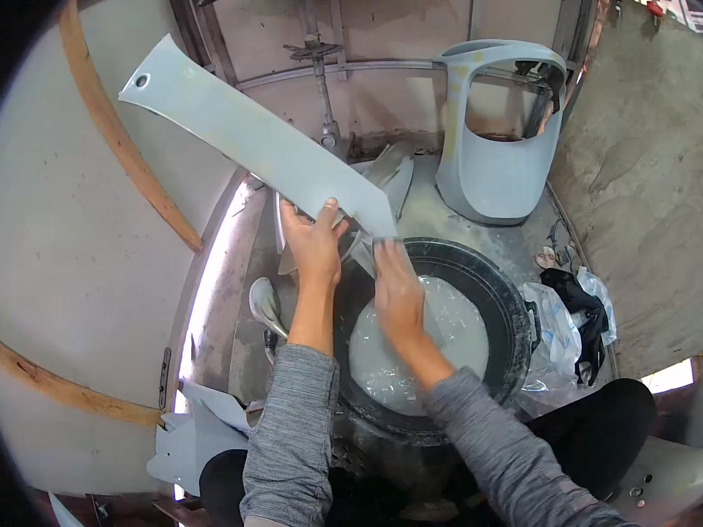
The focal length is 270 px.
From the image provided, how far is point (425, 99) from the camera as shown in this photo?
3.111 ft

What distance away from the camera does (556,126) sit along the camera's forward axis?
57.9 centimetres

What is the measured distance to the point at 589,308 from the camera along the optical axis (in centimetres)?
53.5

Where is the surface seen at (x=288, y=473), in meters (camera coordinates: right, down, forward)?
(-0.073, 0.215, 0.212)

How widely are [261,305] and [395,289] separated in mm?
523

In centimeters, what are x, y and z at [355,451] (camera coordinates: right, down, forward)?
(-0.4, 46.3, 55.1)

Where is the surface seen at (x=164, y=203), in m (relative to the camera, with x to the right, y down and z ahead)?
(-0.611, -0.194, 0.710)

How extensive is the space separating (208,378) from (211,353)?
88 mm

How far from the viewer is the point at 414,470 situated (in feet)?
1.757

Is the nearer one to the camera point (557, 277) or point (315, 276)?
point (315, 276)

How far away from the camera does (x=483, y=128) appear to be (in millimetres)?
1072

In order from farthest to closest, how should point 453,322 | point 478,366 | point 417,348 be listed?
point 453,322 → point 478,366 → point 417,348

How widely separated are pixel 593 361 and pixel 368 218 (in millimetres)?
758

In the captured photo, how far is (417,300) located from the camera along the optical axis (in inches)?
14.12

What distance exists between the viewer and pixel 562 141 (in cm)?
76.4

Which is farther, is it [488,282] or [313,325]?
[488,282]

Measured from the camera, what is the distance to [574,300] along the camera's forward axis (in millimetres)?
575

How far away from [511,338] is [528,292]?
0.270m

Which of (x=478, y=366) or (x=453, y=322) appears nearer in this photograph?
(x=478, y=366)

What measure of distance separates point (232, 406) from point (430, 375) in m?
0.589

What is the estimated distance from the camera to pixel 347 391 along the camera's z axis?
1.696 ft

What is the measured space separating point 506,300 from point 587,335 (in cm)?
33.7

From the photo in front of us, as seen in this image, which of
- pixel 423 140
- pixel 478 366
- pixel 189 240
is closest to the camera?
pixel 478 366
